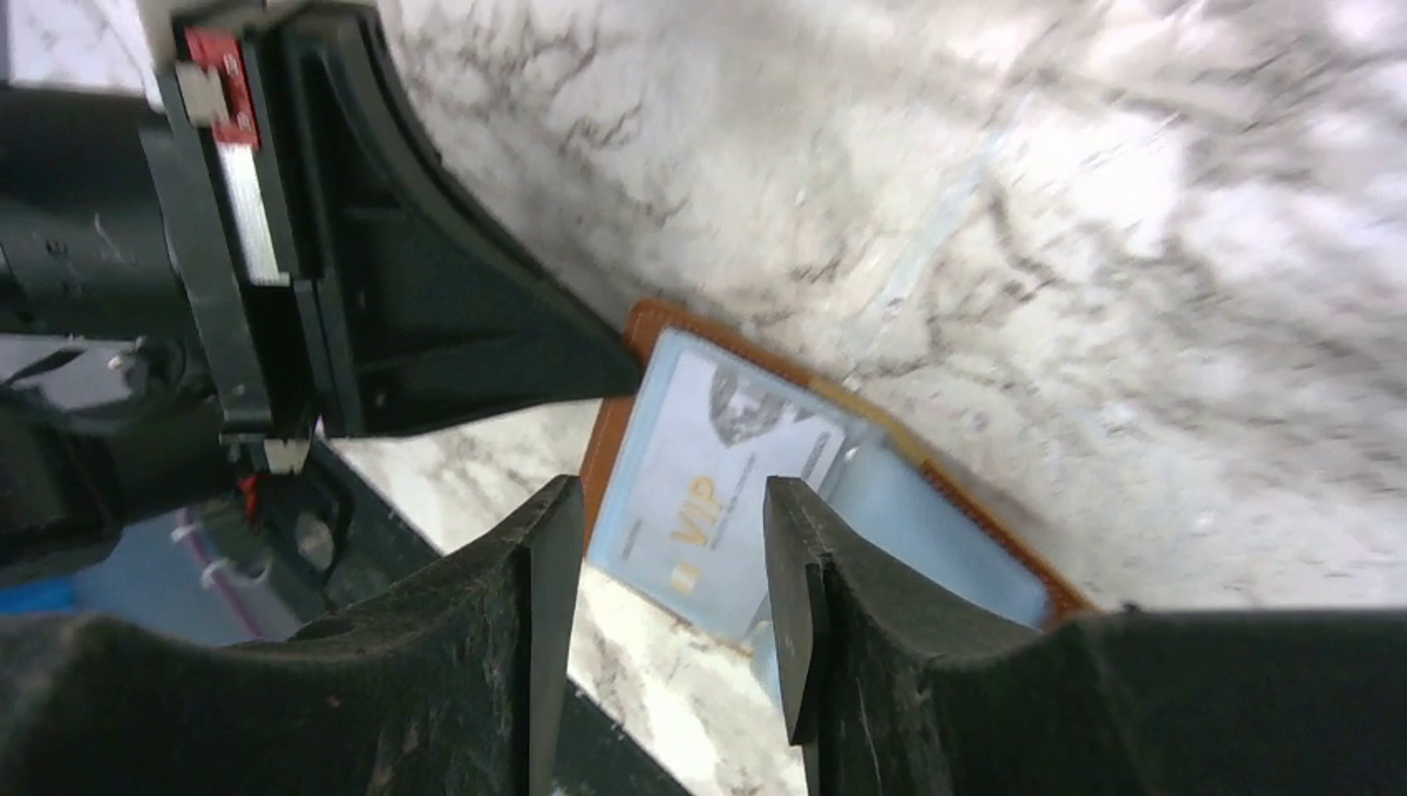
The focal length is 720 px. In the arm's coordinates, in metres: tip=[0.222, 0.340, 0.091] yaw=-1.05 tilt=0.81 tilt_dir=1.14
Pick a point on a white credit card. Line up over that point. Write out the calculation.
White credit card: pixel (730, 427)
Spot straight below the gripper: (806, 417)
Error right in the picture ≈ -0.024 m
Error up in the picture ≈ -0.006 m
Picture right, in the arm's axes = (cos(yaw), sin(yaw)) = (cos(-1.05), sin(-1.05)) = (0.498, -0.867)
Picture up, in the arm's axes = (-sin(yaw), cos(yaw)) = (0.867, 0.498)
Move = error right · picture right + error up · picture up = -0.024 · (0.498, -0.867) + (-0.006) · (0.867, 0.498) = (-0.017, 0.018) m
New position = tip + move = (0.222, 0.340) + (-0.017, 0.018) = (0.205, 0.358) m
Distance to move = √((-0.017)² + 0.018²) = 0.025 m
Already lined up (within 0.02 m)? 0.025 ≥ 0.02, so no
